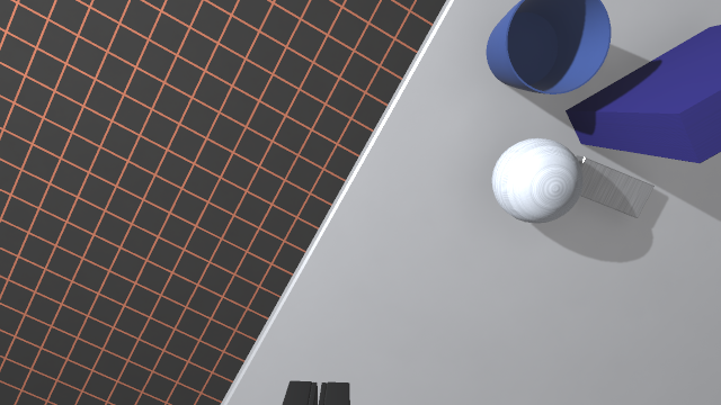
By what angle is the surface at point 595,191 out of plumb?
90 deg
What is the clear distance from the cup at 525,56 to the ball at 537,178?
1 inch
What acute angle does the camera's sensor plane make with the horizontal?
12 deg
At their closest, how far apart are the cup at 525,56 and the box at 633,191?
2 inches
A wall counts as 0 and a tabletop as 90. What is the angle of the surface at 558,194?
81 deg
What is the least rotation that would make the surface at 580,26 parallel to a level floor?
84 deg
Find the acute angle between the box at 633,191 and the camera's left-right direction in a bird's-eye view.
21 deg
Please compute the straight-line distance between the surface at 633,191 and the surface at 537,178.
4 inches
